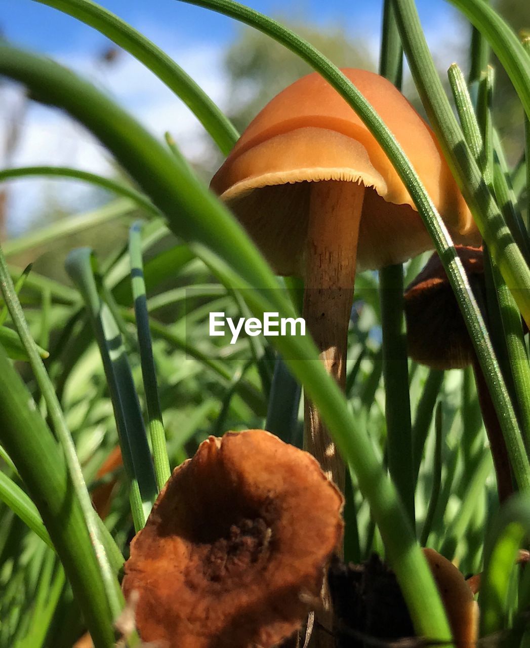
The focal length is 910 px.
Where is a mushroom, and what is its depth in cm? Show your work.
Position in the image: (334, 205)
Edges: (331, 477), (347, 69)
Size in the image = sqrt((347 - 331)^2 + (477 - 69)^2) = 408 px
Physical size ≈ 5.1 cm
Depth = focal length * physical size / size in the image = 910 * 5.1 / 408 = 11.4 cm
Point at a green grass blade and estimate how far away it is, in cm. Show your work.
Position in the image: (118, 388)
Edges: (81, 249), (143, 525)
Size in the image = sqrt((143 - 81)^2 + (525 - 249)^2) = 283 px
Physical size ≈ 3.5 cm
Depth = focal length * physical size / size in the image = 910 * 3.5 / 283 = 11.3 cm
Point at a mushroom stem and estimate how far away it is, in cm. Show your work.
Position in the image: (329, 296)
Edges: (334, 183), (339, 488)
Size in the image = sqrt((339 - 334)^2 + (488 - 183)^2) = 305 px
Physical size ≈ 4.1 cm
Depth = focal length * physical size / size in the image = 910 * 4.1 / 305 = 12.2 cm
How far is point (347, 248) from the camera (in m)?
0.123
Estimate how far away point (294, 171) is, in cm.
10.6
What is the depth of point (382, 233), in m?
0.144
